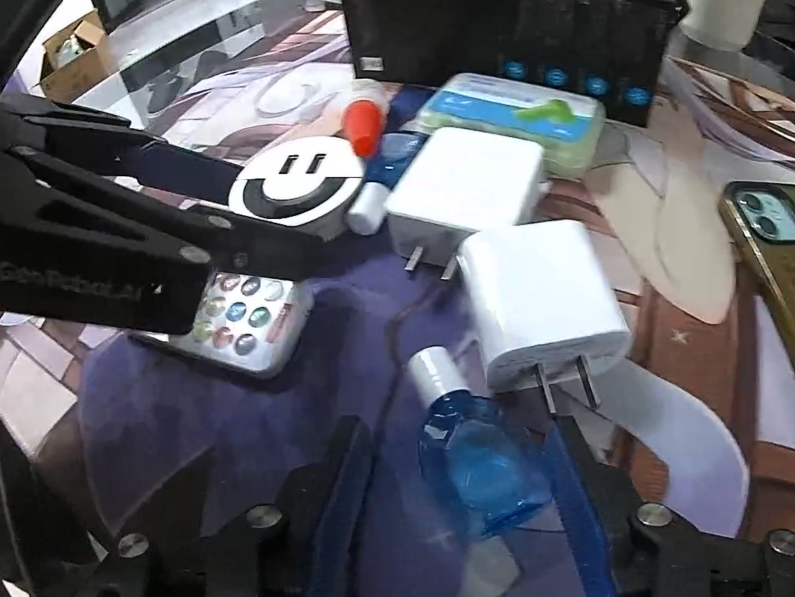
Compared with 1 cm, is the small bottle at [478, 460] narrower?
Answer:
No.
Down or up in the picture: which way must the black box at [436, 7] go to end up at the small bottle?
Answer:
Down.
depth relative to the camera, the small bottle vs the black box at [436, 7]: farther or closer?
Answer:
Closer.
